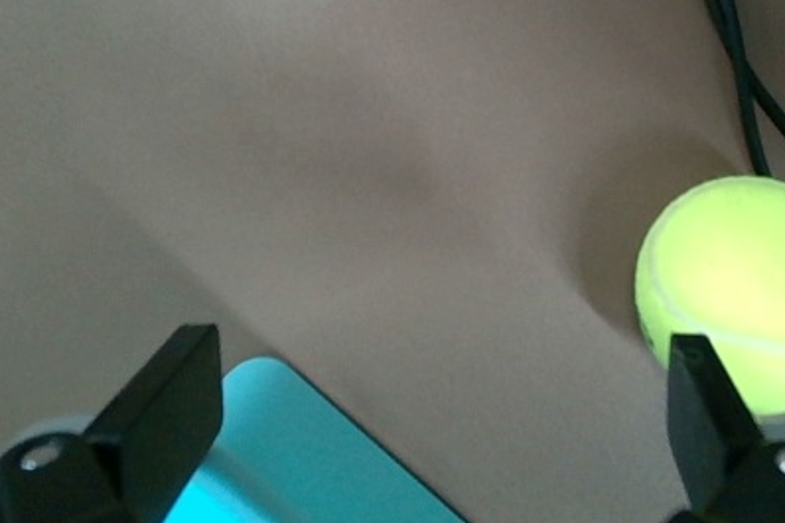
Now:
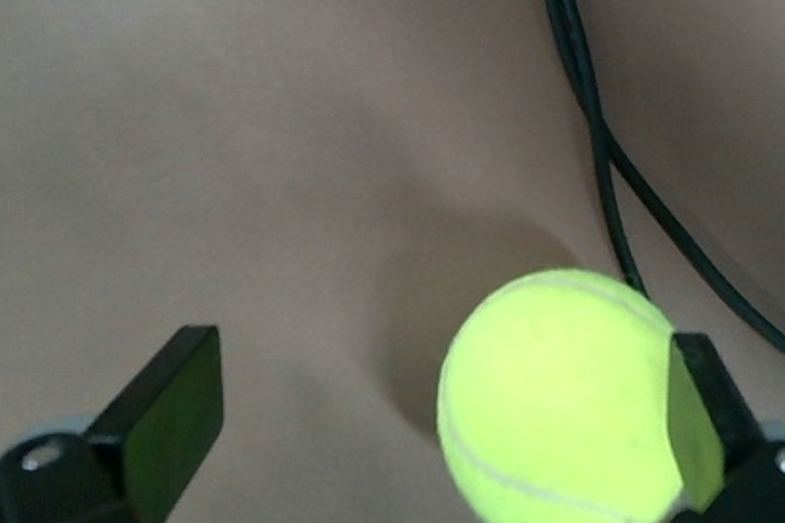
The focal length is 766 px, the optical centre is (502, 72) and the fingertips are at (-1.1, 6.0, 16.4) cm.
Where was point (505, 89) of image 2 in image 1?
[656, 31]
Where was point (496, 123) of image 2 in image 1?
[648, 61]
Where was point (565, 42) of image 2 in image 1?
out of view
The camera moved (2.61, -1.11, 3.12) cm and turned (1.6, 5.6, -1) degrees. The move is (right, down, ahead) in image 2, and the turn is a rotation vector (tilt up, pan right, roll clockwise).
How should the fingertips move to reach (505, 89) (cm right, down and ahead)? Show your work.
Same point in image 1: (656, 31)
Lens distortion: small
With the camera's turn undone = (656, 31) rotated by (-1.6, -5.6, 1) degrees = (580, 55)
Disparity in x = 580 − 505 = 75 px
Pixels from centre = 580 − 502 = 78 px
Depth = (focal length × move right − pixels from centre × move ahead) ÷ disparity = (766 × 2.61 − 78 × 3.12) ÷ 75 = (1999.26 − 243.36) ÷ 75 = 1755.9 ÷ 75 = 23.4 cm
Right of the camera = (x − centre x) × depth ÷ focal length = (505 − 502) × 23.4 ÷ 766 = 0.1 cm
Down from the camera = (y − centre y) × depth ÷ focal length = (89 − 72) × 23.4 ÷ 766 = 0.5 cm
Offset = (right, down, depth) − fingertips = (0.1, 0.5, 23.4) − (-1.1, 6.0, 16.4) = (1.2, -5.5, 7.0) cm
Would the fingertips close on that exact spot? no
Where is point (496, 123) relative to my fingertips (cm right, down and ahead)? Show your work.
Same point in image 1: (648, 61)
Lens distortion: small
With the camera's turn undone = (648, 61) rotated by (-1.6, -5.6, 1) degrees = (572, 84)
Disparity in x = 572 − 496 = 76 px
Pixels from centre = 572 − 502 = 70 px
Depth = (focal length × move right − pixels from centre × move ahead) ÷ disparity = (766 × 2.61 − 70 × 3.12) ÷ 76 = (1999.26 − 218.4) ÷ 76 = 1780.86 ÷ 76 = 23.4 cm
Right of the camera = (x − centre x) × depth ÷ focal length = (496 − 502) × 23.4 ÷ 766 = -0.2 cm
Down from the camera = (y − centre y) × depth ÷ focal length = (123 − 72) × 23.4 ÷ 766 = 1.6 cm
Offset = (right, down, depth) − fingertips = (-0.2, 1.6, 23.4) − (-1.1, 6.0, 16.4) = (0.9, -4.4, 7.0) cm
Would the fingertips close on that exact spot? no
